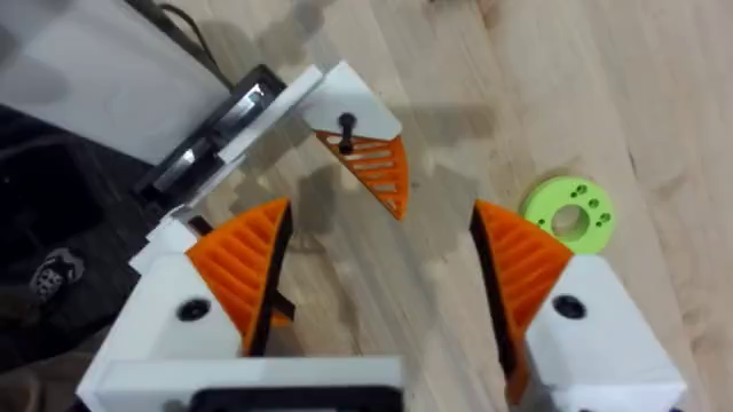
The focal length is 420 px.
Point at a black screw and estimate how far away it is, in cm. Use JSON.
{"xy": [345, 124], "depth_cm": 23.8}
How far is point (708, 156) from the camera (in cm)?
41.9
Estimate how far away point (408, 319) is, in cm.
45.4
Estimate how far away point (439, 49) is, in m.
0.397
